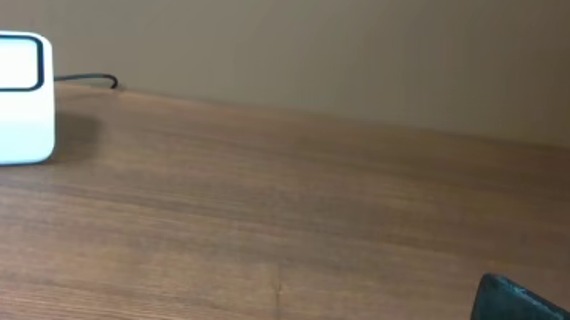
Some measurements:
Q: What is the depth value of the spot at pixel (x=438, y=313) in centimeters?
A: Estimated at 38.5 cm.
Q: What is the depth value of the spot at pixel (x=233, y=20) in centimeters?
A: Estimated at 58.5 cm.
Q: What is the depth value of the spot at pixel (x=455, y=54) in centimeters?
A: Estimated at 63.7 cm.
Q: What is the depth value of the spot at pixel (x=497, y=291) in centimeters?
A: Estimated at 9.3 cm.
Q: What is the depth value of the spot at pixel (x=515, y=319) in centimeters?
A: Estimated at 8.8 cm.
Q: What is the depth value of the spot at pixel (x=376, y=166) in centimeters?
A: Estimated at 56.6 cm.
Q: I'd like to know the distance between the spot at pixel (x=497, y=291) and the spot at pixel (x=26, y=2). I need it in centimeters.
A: roughly 60.7 cm
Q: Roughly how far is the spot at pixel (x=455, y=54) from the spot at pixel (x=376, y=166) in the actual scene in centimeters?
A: The distance is about 19.2 cm.
